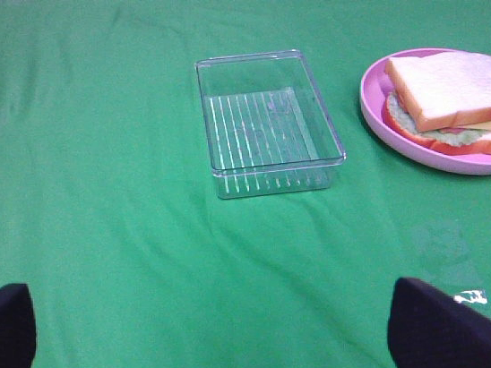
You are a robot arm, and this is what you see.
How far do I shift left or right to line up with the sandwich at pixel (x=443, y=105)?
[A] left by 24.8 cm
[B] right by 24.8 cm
B
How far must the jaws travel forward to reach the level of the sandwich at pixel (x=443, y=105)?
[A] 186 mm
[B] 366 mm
B
